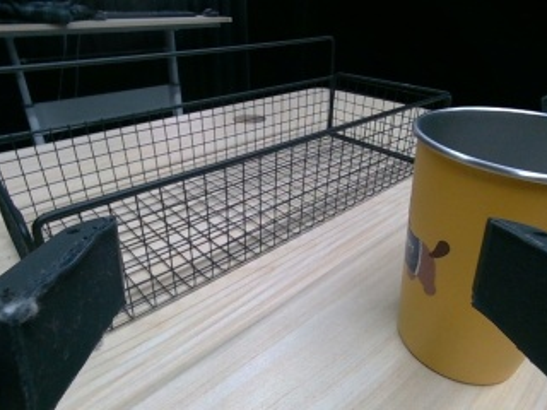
cup visible?

Yes

Tell me if point (168, 281) is nearer to the camera than 20 cm.

No

